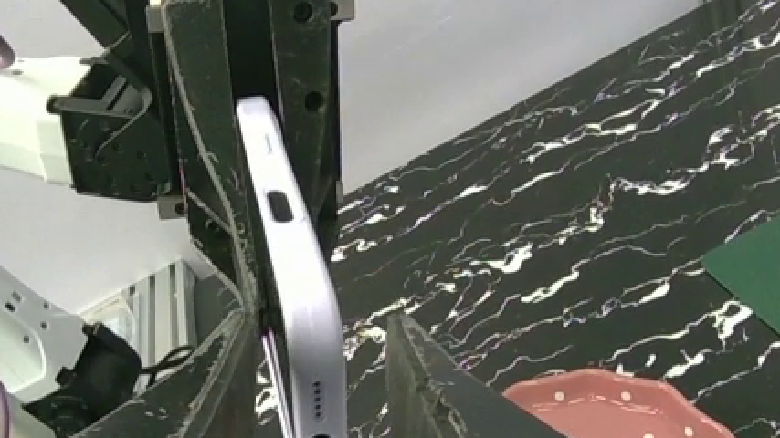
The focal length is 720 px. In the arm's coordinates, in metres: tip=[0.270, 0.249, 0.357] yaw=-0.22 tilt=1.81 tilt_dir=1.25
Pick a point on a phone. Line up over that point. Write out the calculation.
Phone: pixel (307, 360)
Going straight down, the gripper lands at: (320, 325)
Error right in the picture ≈ -0.005 m
Error up in the picture ≈ -0.004 m
Picture right, in the arm's axes = (cos(yaw), sin(yaw)) = (cos(-0.22), sin(-0.22)) = (0.976, -0.218)
Picture up, in the arm's axes = (-sin(yaw), cos(yaw)) = (0.218, 0.976)
Move = error right × picture right + error up × picture up = -0.005 × (0.976, -0.218) + (-0.004) × (0.218, 0.976) = (-0.006, -0.003) m
Target = tip + move = (0.270, 0.249) + (-0.006, -0.003) = (0.264, 0.246) m
Distance to move = √((-0.006)² + (-0.003)²) = 0.007 m
Lined up already (within 0.02 m)? 0.007 < 0.02, so yes
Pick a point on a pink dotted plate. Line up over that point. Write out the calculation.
Pink dotted plate: pixel (627, 417)
Going straight down, the gripper lands at: (320, 325)
Error right in the picture ≈ 0.072 m
Error up in the picture ≈ 0.205 m (measured in the arm's xy plane; from this camera angle, the point appears below the landing spot)
Picture right, in the arm's axes = (cos(yaw), sin(yaw)) = (cos(-0.22), sin(-0.22)) = (0.976, -0.218)
Picture up, in the arm's axes = (-sin(yaw), cos(yaw)) = (0.218, 0.976)
Move = error right × picture right + error up × picture up = 0.072 × (0.976, -0.218) + 0.205 × (0.218, 0.976) = (0.115, 0.184) m
Target = tip + move = (0.270, 0.249) + (0.115, 0.184) = (0.385, 0.433) m
Distance to move = √(0.115² + 0.184²) = 0.217 m
Lined up already (within 0.02 m)? 0.217 ≥ 0.02, so no
